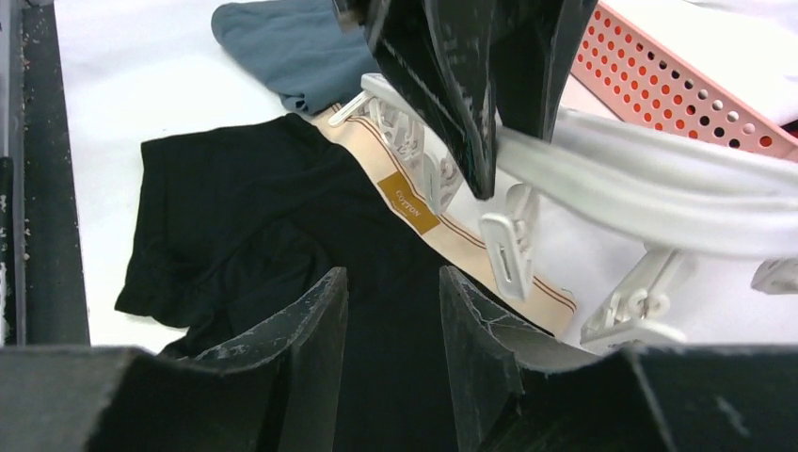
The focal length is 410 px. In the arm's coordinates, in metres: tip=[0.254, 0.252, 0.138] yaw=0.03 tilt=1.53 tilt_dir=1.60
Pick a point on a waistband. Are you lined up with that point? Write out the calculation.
Waistband: at (442, 226)
Where the gripper would land, going straight down: (378, 376)
Gap right in the picture ≈ 0.048 m
Gap up in the picture ≈ 0.118 m
Picture right, in the arm's axes = (cos(yaw), sin(yaw)) = (cos(0.03), sin(0.03)) = (1.000, 0.030)
Picture up, in the arm's axes = (-sin(yaw), cos(yaw)) = (-0.030, 1.000)
Move = gap right · picture right + gap up · picture up = 0.048 · (1.000, 0.030) + 0.118 · (-0.030, 1.000) = (0.044, 0.119) m
New position = tip + move = (0.254, 0.252) + (0.044, 0.119) = (0.298, 0.371) m
Length of the move = √(0.044² + 0.119²) = 0.127 m
Lined up (within 0.02 m)? 0.127 ≥ 0.02, so no
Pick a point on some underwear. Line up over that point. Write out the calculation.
Underwear: at (235, 217)
Where the gripper would land, going straight down: (378, 376)
Gap right in the picture ≈ -0.114 m
Gap up in the picture ≈ 0.117 m
Picture right, in the arm's axes = (cos(yaw), sin(yaw)) = (cos(0.03), sin(0.03)) = (1.000, 0.030)
Picture up, in the arm's axes = (-sin(yaw), cos(yaw)) = (-0.030, 1.000)
Move = gap right · picture right + gap up · picture up = -0.114 · (1.000, 0.030) + 0.117 · (-0.030, 1.000) = (-0.118, 0.114) m
New position = tip + move = (0.254, 0.252) + (-0.118, 0.114) = (0.136, 0.366) m
Length of the move = √((-0.118)² + 0.114²) = 0.164 m
Lined up to begin with (within 0.02 m)? 0.164 ≥ 0.02, so no
